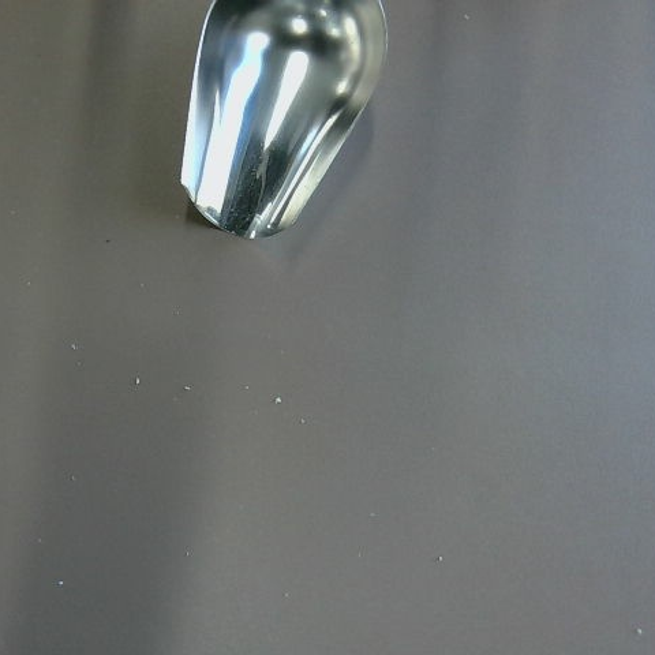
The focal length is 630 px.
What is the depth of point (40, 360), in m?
0.37
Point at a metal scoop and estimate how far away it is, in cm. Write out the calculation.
Pixel: (287, 68)
Edge pixels: (191, 101), (352, 124)
Span in the image = √((352 - 191)² + (124 - 101)²) = 163 px
Actual span ≈ 8.7 cm
Depth = focal length · actual span / span in the image = 630 · 8.7 / 163 = 33.6 cm
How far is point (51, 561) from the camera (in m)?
0.36
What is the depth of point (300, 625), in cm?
34.5
